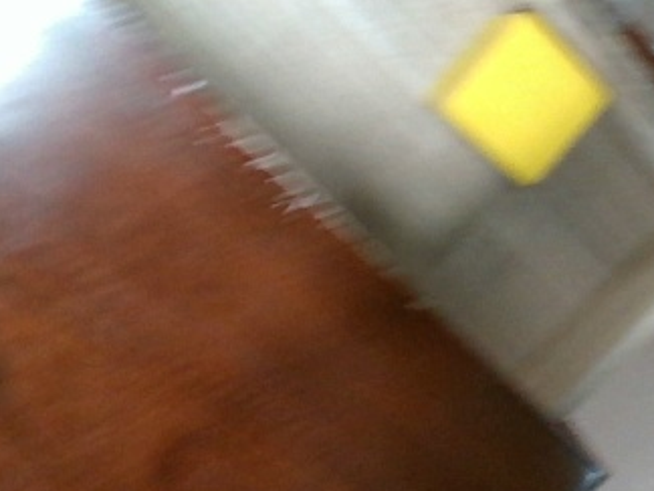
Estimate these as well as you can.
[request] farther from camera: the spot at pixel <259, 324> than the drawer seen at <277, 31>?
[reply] no
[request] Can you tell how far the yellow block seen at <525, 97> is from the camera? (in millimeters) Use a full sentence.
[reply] Relative to the camera, the yellow block seen at <525, 97> sits at a depth of 345 millimetres.
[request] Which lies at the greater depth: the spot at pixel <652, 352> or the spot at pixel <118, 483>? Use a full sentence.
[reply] In terms of distance to the camera, between the spot at pixel <652, 352> and the spot at pixel <118, 483> the larger belongs to the spot at pixel <652, 352>.
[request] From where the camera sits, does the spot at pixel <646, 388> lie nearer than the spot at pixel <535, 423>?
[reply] no
